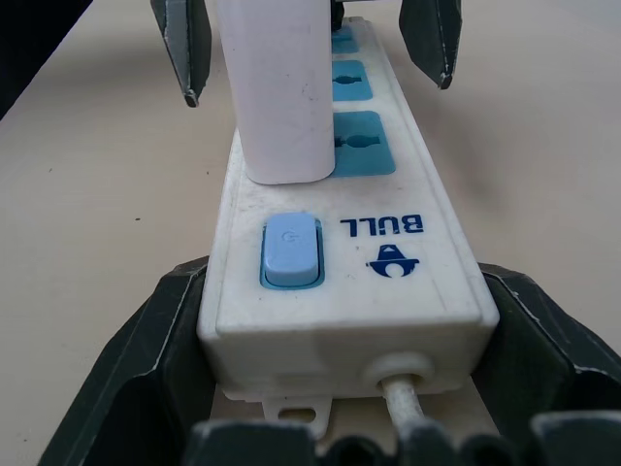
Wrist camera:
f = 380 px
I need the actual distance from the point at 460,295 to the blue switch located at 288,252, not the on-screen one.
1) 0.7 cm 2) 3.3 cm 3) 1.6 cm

2

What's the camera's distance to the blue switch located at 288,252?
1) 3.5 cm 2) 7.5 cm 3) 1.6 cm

2

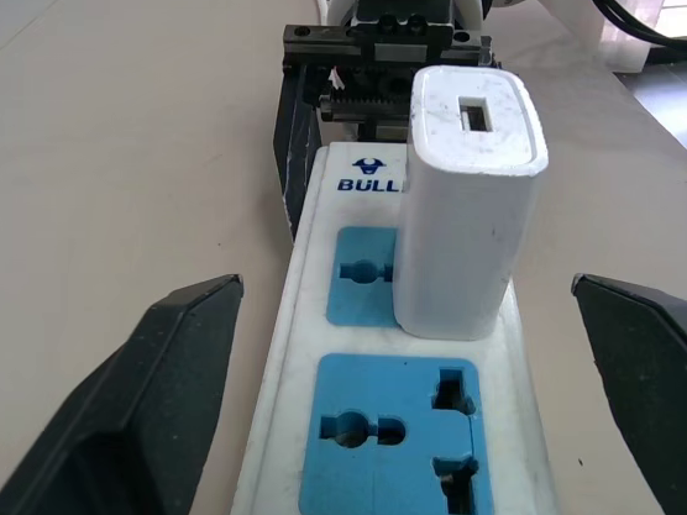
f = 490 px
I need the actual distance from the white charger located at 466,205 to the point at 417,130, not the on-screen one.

1.7 cm

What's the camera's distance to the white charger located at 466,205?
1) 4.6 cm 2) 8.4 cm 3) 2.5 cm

2

